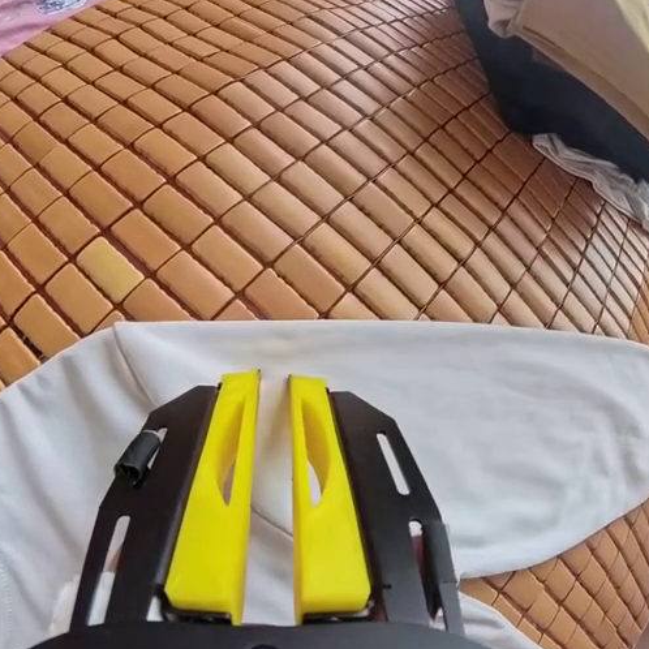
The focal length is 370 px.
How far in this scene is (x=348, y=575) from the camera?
6.0 cm

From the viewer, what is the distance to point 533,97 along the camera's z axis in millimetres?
288

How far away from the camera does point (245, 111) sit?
233 millimetres

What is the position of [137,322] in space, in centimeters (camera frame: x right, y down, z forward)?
(-9.2, -0.3, 16.7)

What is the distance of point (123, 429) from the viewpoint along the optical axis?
0.151 metres

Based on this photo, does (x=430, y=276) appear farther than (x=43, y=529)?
Yes

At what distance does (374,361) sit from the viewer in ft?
0.664

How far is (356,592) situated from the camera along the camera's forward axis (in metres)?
0.056

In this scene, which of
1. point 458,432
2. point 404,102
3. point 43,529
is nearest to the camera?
point 43,529

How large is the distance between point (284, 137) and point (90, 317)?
0.555 ft

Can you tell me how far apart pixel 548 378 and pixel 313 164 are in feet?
0.705

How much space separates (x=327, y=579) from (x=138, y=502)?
0.044m

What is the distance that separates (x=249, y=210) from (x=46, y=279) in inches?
4.88

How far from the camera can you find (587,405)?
0.789 feet

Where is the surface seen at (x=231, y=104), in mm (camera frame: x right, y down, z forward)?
(-61, -158, 234)

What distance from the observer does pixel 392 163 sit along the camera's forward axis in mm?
254

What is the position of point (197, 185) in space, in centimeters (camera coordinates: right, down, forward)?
(-7.4, -8.6, 20.7)

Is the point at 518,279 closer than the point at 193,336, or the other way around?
the point at 193,336

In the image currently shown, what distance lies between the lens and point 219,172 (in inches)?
8.41

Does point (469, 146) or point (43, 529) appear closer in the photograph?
point (43, 529)

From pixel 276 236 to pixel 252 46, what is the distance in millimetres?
190

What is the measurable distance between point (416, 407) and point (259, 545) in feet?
0.368

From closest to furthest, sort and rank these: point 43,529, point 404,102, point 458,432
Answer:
point 43,529, point 458,432, point 404,102
